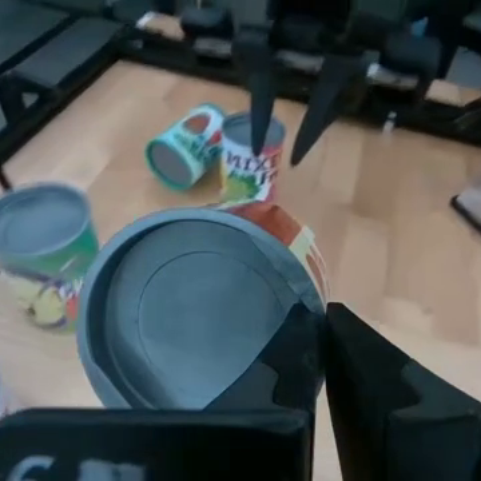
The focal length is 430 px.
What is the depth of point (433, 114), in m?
0.629
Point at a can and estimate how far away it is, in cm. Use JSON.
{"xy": [247, 169], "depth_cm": 42.7}
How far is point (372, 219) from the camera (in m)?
0.491
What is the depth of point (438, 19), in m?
0.849
